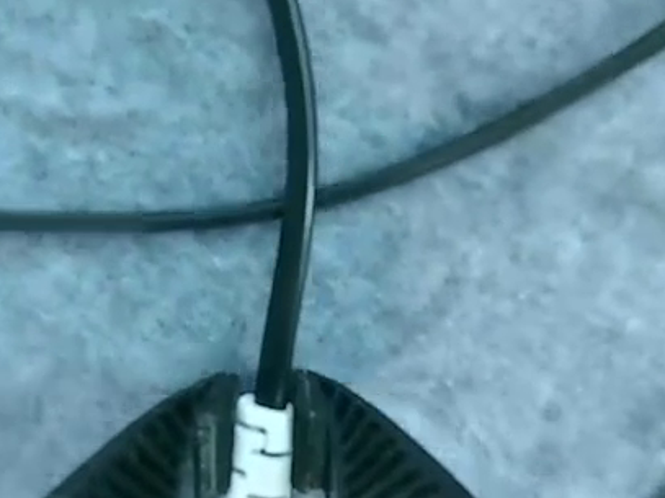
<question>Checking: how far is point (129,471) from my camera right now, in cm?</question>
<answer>9.6 cm</answer>
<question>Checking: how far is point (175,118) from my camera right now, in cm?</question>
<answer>10.9 cm</answer>
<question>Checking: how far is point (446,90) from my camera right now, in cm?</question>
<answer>10.9 cm</answer>
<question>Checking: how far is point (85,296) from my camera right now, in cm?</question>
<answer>11.4 cm</answer>
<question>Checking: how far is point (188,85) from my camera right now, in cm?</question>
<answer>10.8 cm</answer>
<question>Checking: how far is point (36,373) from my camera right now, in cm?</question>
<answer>11.6 cm</answer>
